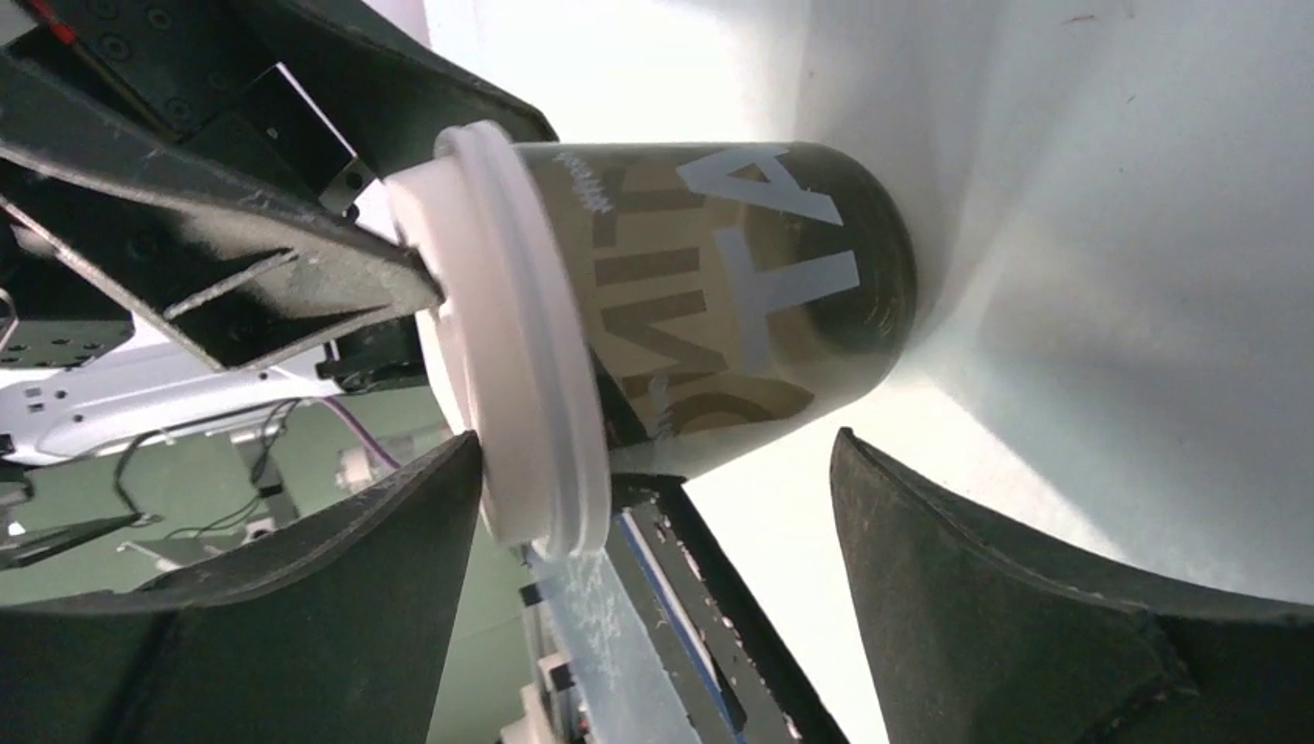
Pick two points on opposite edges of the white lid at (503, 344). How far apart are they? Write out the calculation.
Physical size ≈ 8.1 cm
Endpoints: (452, 129), (554, 557)
Size in the image = √((554 - 452)² + (557 - 129)²) = 440 px
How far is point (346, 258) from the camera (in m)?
0.149
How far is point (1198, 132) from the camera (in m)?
0.097
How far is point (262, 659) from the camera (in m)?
0.068
